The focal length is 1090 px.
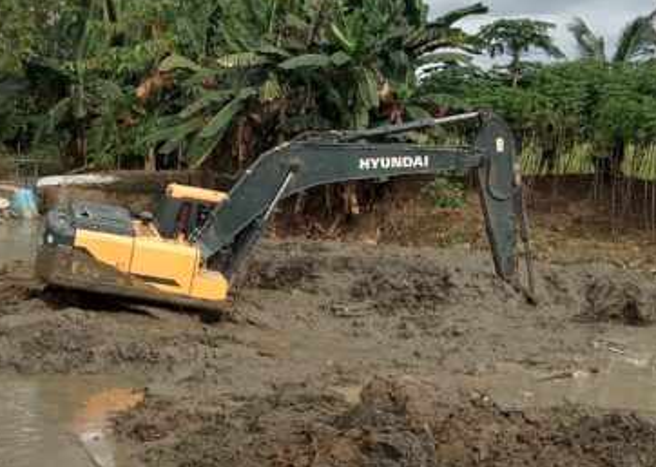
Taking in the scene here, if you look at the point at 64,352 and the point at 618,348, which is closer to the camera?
the point at 64,352

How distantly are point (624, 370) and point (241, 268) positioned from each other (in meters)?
3.96

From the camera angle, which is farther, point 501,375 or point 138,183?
point 138,183

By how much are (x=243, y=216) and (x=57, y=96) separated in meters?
19.7

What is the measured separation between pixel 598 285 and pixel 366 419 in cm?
754

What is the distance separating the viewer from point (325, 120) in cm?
2029

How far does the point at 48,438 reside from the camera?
763cm

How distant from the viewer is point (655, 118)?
18.3 m

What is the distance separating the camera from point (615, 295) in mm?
13396

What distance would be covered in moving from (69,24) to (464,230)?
14620mm

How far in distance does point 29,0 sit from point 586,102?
16.1 metres

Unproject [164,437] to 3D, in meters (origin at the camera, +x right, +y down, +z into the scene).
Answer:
(-1.14, 1.42, 7.55)

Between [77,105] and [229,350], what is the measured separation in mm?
18449

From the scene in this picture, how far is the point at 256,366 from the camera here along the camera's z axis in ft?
32.8

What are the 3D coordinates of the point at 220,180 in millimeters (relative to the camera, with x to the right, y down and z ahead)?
(-2178, -1080, 21986)

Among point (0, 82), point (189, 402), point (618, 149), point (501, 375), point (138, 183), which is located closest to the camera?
point (189, 402)

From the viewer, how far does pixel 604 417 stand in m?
7.17

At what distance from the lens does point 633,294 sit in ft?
43.6

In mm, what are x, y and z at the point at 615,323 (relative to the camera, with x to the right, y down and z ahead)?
(3297, 1036, 13017)

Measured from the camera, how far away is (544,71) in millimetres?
21299

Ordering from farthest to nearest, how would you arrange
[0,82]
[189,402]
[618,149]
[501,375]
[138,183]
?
[0,82] > [138,183] > [618,149] > [501,375] > [189,402]

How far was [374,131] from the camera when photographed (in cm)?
1144
